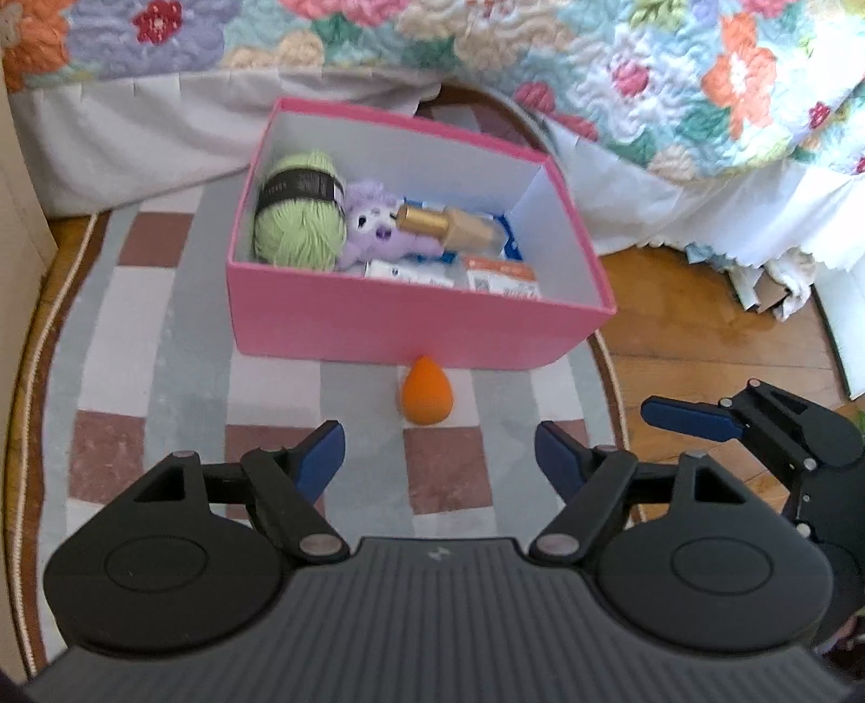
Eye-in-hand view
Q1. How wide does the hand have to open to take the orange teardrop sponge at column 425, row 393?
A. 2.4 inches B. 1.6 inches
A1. B. 1.6 inches

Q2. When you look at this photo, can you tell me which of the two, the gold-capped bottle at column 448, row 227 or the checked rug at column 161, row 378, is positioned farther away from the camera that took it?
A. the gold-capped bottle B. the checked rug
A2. A. the gold-capped bottle

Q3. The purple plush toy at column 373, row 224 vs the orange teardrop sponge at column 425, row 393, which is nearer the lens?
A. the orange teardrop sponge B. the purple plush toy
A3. A. the orange teardrop sponge

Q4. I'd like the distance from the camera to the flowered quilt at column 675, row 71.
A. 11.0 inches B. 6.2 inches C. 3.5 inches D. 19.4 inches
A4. A. 11.0 inches

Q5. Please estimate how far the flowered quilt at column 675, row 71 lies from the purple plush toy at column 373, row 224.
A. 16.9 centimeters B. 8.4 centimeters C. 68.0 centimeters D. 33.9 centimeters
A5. D. 33.9 centimeters

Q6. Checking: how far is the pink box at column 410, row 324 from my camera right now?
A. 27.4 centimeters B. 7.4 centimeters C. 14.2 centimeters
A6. A. 27.4 centimeters

